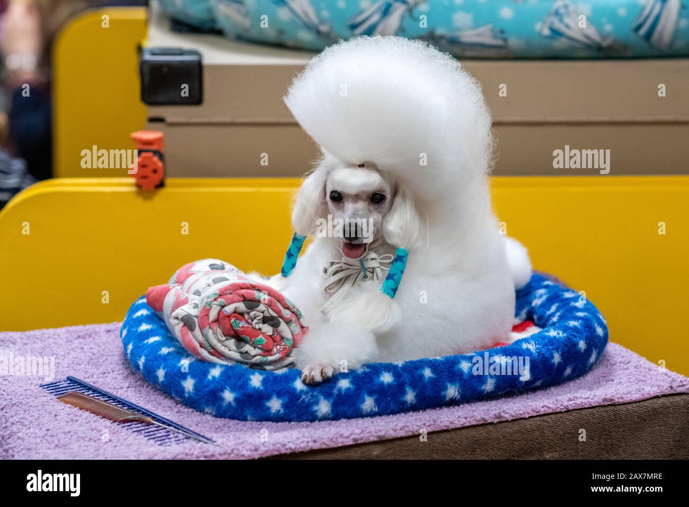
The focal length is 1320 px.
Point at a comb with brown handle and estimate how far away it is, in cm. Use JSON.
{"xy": [114, 412], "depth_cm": 137.9}
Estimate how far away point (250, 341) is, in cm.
138.1
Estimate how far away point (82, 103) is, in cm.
222.2
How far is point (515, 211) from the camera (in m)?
1.759
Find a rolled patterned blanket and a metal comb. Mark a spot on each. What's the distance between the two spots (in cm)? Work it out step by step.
Rolled patterned blanket: at (229, 316), depth ≈ 137.2 cm
Metal comb: at (121, 412), depth ≈ 137.7 cm
Offset across the image ≈ 15.0 cm
Depth offset = 137.7 - 137.2 = 0.5 cm
Straight-line distance = sqrt(offset across the image^2 + depth offset^2) = sqrt(15.0^2 + 0.5^2) = 15.0 cm
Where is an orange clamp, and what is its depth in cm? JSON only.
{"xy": [148, 159], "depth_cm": 171.5}
